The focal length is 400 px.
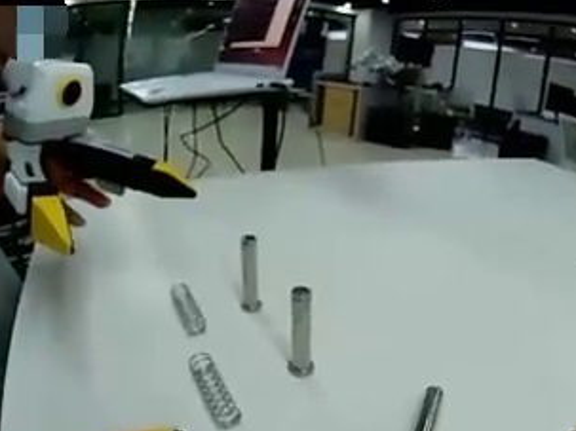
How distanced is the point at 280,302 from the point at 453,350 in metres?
0.140

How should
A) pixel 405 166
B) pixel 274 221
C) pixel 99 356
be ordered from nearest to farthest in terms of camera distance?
1. pixel 99 356
2. pixel 274 221
3. pixel 405 166

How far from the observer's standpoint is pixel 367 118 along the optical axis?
4.793 metres

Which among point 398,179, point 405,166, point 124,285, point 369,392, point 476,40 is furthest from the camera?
point 476,40

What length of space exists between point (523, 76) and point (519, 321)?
17.135ft

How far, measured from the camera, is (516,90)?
4400 millimetres

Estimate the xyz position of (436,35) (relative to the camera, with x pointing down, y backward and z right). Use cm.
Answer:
(-260.1, -498.5, 194.8)

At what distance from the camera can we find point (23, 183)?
0.772 ft

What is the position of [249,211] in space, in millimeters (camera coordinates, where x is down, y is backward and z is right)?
(-6, -522, -49)

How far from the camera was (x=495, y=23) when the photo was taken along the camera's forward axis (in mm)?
4446

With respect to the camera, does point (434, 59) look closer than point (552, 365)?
No

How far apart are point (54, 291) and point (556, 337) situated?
44.1 cm

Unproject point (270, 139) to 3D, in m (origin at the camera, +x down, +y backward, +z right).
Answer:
(-0.181, -0.952, -0.044)

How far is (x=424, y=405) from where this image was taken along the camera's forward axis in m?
0.201

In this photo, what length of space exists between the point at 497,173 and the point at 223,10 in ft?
17.009

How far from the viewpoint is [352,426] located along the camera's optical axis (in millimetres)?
196

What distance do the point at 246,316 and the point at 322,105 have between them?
4945 mm

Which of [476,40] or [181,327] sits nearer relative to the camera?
[181,327]

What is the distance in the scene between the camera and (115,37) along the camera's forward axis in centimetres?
487.1

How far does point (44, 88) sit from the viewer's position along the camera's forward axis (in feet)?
0.829

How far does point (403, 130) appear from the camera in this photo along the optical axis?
4.704 m

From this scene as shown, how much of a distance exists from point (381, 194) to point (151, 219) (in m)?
0.339
